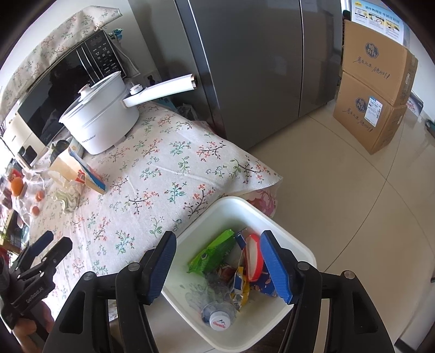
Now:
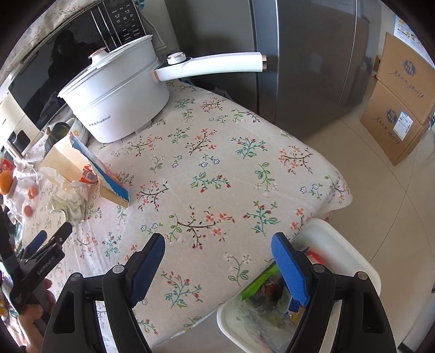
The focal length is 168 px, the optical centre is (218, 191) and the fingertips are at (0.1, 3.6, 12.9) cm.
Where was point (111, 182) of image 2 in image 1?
[96, 180]
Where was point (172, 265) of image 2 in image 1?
[122, 226]
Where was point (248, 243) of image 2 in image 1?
[164, 209]
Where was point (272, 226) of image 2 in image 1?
[180, 197]
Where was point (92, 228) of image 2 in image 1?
[82, 212]
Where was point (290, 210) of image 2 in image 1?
[195, 186]
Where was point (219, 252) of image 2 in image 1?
[147, 215]
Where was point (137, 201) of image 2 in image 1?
[110, 190]
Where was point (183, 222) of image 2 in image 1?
[131, 199]
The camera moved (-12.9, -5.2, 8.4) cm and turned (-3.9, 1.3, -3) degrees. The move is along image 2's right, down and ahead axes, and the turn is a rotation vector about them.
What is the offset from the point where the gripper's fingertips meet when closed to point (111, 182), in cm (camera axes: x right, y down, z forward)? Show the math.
In image 1: (96, 180)
Lens distortion: too large to triangulate
Depth by eye ≈ 20.5 cm
Right of the camera ≈ -15.4 cm
Down from the camera ≈ -1.2 cm
From the fingertips = (right, down, depth) - fingertips = (-15.4, -1.2, 20.5) - (0.1, 3.6, 12.9) = (-15.5, -4.8, 7.6) cm
If I closed now, would that point be between the fingertips? no
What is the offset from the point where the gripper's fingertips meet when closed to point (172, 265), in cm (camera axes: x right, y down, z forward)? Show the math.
In image 1: (122, 226)
Lens distortion: significant, but it mostly cancels in the depth
Corrected for the turn = (122, 226) rotated by (3.9, -1.3, 3) degrees = (117, 209)
Disparity in y = 209 - 265 = -56 px
Pixels from centre = 209 - 191 = 18 px
Depth = (focal length × move down - pixels from centre × move ahead) / disparity = (168 × (-5.2) - 18 × 8.4) / (-56) = (-873.6 - 151.2) / (-56) = -1024.8 / (-56) = 18.3 cm
Right of the camera ≈ -5.5 cm
Down from the camera ≈ 8.9 cm
From the fingertips = (right, down, depth) - fingertips = (-5.5, 8.9, 18.3) - (0.1, 3.6, 12.9) = (-5.6, 5.3, 5.4) cm
If I closed now, would that point be between the fingertips? no
